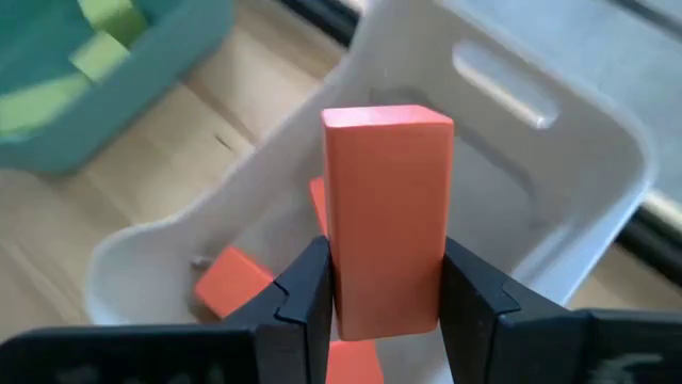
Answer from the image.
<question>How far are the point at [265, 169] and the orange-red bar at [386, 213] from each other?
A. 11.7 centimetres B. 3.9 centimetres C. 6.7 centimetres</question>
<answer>A</answer>
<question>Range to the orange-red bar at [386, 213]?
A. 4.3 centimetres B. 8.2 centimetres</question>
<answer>B</answer>
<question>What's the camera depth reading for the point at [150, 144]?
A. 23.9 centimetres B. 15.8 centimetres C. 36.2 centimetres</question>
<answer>A</answer>
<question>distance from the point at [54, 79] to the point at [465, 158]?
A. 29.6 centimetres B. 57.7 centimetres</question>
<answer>A</answer>
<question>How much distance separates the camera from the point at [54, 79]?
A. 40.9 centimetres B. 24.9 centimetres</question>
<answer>B</answer>
